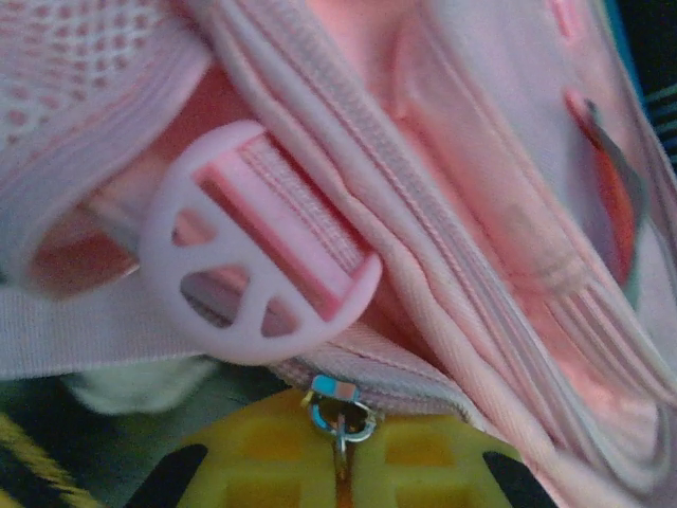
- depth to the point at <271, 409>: 7.6 centimeters
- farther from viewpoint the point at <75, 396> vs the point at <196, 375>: the point at <196, 375>
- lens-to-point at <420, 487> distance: 5.8 centimeters
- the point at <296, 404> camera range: 7.7 centimeters
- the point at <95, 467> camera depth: 13.0 centimeters
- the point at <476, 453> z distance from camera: 6.2 centimeters
